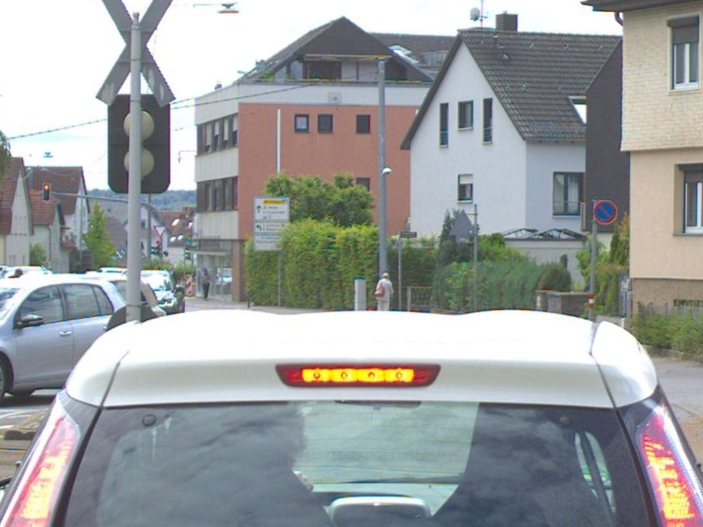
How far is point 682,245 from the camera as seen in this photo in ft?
188

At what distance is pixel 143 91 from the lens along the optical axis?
29939 millimetres

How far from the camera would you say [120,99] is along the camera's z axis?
98.1 feet

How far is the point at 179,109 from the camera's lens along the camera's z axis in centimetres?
3018

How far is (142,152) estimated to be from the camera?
3013 centimetres

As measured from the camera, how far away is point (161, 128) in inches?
1172

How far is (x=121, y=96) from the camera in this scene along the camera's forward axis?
29.9 meters

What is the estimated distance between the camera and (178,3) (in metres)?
29.9

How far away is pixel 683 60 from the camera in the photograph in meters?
57.0

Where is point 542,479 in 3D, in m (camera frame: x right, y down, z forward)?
(0.34, 0.38, 5.12)
